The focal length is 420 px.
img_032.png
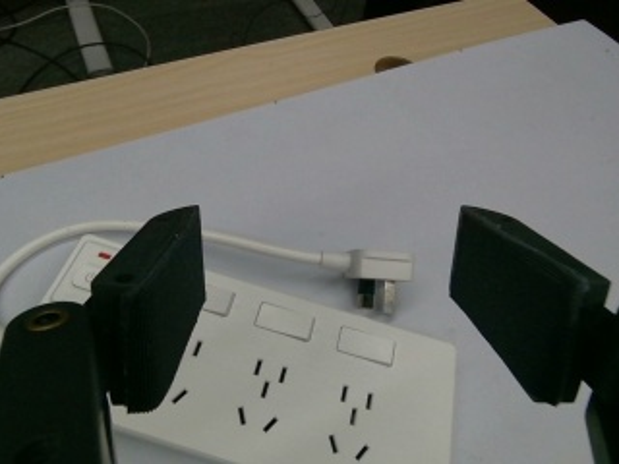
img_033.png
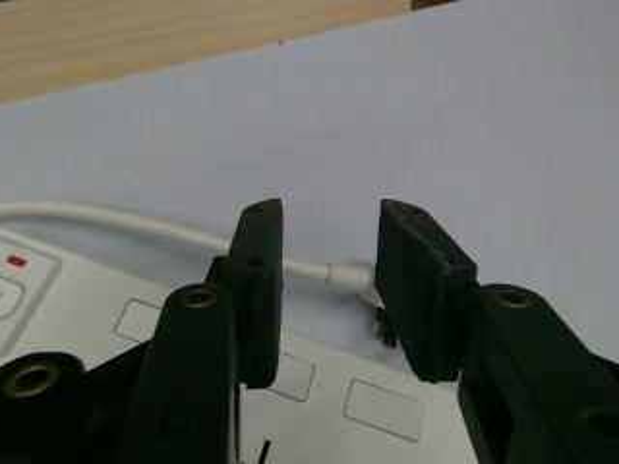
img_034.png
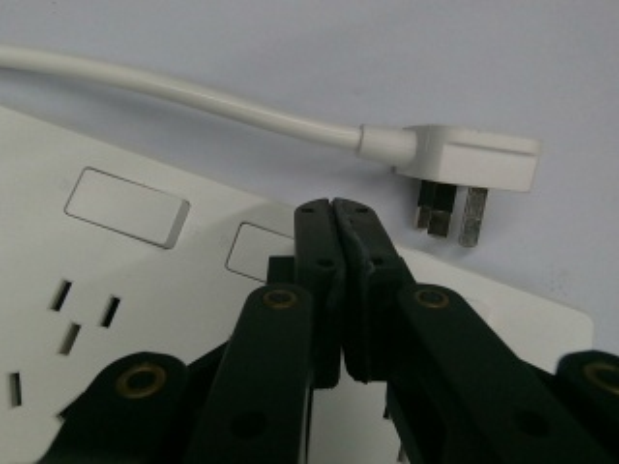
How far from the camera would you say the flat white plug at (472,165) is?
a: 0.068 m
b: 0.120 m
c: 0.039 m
b
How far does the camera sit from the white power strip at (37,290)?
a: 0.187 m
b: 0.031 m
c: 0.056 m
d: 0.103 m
d
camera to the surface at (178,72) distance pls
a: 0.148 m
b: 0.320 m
a
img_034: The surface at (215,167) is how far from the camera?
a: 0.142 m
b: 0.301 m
a
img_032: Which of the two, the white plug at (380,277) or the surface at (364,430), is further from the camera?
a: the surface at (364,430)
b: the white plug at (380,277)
b
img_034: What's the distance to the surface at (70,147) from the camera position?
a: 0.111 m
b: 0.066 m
a
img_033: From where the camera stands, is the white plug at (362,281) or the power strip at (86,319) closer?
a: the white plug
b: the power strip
b
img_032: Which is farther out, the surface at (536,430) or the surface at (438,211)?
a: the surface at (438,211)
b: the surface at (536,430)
a
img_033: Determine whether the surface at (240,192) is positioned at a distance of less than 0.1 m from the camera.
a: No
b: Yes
a
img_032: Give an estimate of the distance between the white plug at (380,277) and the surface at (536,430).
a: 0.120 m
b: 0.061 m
a
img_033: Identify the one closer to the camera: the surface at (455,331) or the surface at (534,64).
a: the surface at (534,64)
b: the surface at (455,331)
b
